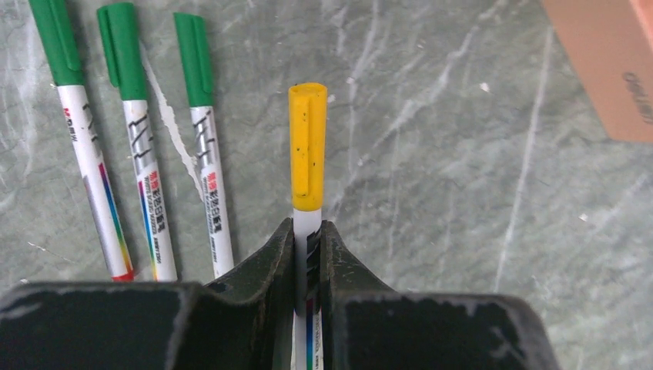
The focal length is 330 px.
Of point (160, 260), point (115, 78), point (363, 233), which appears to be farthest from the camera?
point (363, 233)

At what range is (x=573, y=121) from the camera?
7.51 inches

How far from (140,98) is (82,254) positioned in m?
0.089

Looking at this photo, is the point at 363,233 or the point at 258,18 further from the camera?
the point at 363,233

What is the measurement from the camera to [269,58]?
0.532 feet

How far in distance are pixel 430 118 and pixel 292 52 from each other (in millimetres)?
80

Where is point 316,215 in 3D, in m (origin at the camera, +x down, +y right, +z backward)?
(0.010, -0.003, -0.115)

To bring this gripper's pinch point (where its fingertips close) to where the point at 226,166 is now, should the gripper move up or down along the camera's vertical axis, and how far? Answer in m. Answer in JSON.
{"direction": "up", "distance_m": 0.028}

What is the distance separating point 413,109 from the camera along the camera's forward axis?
177 millimetres

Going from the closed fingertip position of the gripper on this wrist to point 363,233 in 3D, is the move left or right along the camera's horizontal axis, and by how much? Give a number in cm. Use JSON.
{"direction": "right", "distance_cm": 2.7}

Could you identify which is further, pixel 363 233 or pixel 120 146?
pixel 363 233

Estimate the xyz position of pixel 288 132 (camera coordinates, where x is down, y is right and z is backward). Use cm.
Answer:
(-2.8, -1.9, -17.1)

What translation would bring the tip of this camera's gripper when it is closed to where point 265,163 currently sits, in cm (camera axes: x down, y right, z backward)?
(-3.0, -2.5, -2.4)

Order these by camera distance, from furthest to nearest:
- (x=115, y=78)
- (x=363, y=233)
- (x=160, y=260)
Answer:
(x=363, y=233) > (x=160, y=260) > (x=115, y=78)

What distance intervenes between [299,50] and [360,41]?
3.1 centimetres

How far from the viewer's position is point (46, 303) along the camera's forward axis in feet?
0.110

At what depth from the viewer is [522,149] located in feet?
0.625

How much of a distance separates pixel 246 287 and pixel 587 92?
21.5cm

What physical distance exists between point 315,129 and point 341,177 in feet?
0.263

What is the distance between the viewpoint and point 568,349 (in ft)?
0.748

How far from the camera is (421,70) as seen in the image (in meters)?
0.173

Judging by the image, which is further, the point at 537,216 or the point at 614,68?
the point at 537,216

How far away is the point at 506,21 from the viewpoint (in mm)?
173

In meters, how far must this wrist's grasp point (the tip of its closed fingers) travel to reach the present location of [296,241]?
0.034

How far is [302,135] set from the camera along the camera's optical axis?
0.102 meters

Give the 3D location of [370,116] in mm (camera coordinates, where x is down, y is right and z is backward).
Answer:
(-37, 23, -175)

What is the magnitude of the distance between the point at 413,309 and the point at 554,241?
221 mm
